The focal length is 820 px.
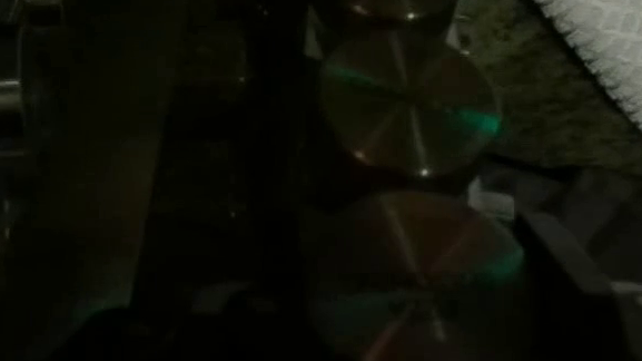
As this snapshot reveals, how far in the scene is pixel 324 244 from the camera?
135 mm

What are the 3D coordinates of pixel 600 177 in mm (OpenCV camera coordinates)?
(184, -2, 559)

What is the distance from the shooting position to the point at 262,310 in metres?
0.12

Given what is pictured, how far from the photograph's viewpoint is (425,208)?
0.14 m

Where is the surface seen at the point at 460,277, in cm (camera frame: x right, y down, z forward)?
(2.2, 1.5, 13.2)

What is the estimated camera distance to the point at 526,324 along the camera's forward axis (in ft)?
0.43

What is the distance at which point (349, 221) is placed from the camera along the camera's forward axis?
0.450 ft

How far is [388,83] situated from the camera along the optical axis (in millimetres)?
156

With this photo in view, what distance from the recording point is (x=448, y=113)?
6.04 inches

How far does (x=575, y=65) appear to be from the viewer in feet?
1.62

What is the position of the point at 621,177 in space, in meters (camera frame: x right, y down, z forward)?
(0.198, -0.002, 0.563)

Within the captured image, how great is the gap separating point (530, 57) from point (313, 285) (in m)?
0.39

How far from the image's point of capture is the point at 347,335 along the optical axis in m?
0.13

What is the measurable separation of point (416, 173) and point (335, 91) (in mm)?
22

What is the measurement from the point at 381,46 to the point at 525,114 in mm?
379
